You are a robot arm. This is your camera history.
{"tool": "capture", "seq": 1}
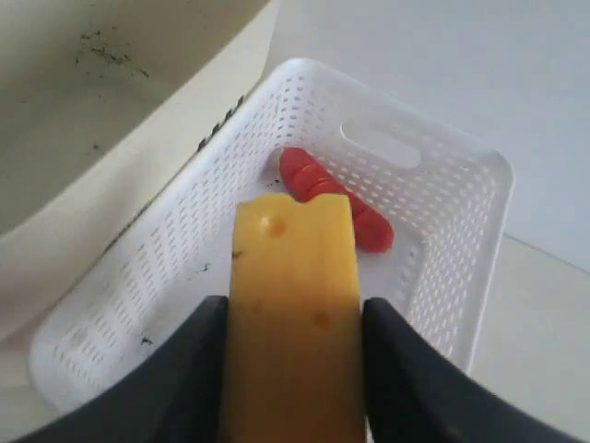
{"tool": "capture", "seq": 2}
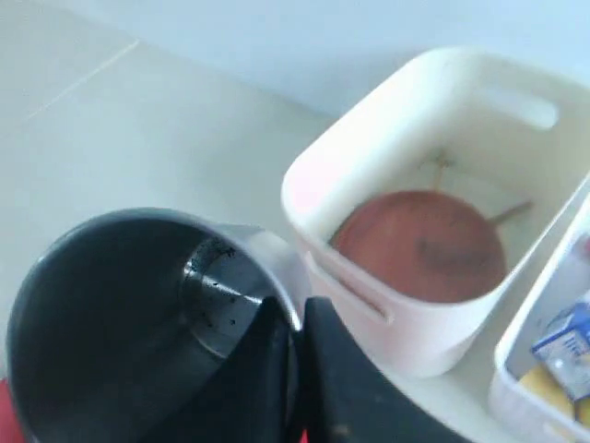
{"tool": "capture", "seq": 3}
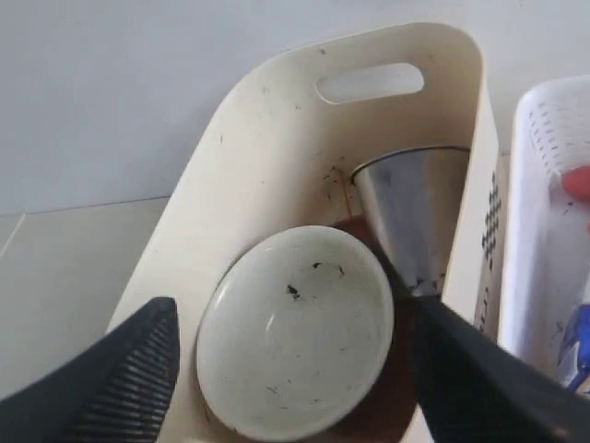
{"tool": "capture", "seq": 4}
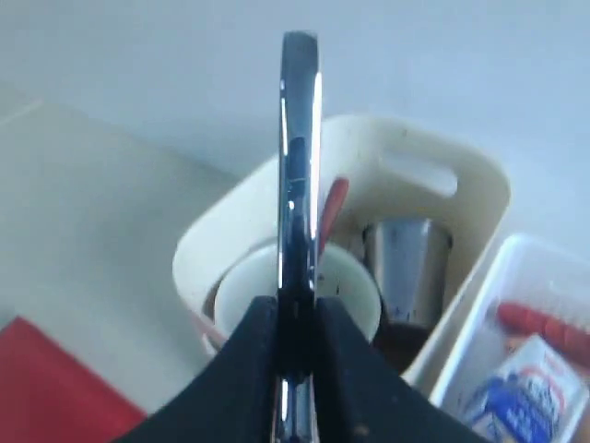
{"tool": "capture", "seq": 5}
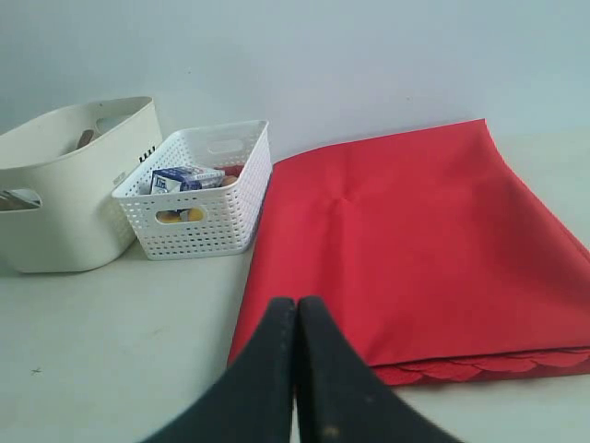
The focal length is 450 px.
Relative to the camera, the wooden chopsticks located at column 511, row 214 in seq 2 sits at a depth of 0.47 m.
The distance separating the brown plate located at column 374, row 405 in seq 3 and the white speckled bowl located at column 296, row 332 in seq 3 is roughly 0.07 m.
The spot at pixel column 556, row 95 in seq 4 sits 0.33 m from the camera.
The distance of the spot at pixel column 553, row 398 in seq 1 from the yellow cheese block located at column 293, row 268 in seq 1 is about 0.24 m.
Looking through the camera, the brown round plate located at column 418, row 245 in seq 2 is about 0.43 m away.
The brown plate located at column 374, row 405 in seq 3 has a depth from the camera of 0.25 m.
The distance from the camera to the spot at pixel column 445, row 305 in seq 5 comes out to 0.37 m.
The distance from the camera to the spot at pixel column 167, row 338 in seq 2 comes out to 0.16 m.
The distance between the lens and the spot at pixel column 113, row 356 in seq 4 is 0.41 m.
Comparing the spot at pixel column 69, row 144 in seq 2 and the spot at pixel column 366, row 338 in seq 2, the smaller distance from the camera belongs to the spot at pixel column 366, row 338 in seq 2.
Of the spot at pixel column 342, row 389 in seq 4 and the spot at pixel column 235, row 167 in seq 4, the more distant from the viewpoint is the spot at pixel column 235, row 167 in seq 4.
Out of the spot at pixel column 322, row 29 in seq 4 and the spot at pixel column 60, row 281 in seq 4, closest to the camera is the spot at pixel column 322, row 29 in seq 4.
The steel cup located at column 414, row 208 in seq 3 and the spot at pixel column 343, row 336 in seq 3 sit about 0.10 m from each other.
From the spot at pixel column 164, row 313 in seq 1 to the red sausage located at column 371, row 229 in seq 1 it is 0.13 m.
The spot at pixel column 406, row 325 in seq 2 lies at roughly 0.30 m from the camera.
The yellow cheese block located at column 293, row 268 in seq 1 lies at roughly 0.11 m from the camera.
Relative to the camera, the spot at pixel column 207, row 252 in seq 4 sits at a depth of 0.34 m.
